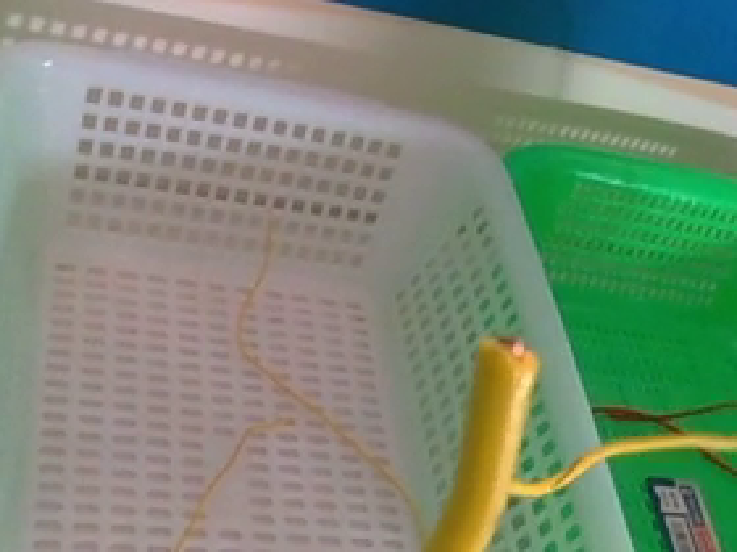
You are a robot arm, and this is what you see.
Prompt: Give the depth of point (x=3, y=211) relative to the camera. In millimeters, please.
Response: 452 millimeters

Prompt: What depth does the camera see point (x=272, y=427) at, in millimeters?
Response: 505 millimeters

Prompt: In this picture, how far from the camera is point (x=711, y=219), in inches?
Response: 25.0 inches

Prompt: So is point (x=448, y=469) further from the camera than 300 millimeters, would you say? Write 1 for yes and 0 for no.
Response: 1

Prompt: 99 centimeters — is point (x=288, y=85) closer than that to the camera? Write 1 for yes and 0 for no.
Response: 1

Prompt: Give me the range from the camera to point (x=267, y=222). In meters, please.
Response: 0.561 meters

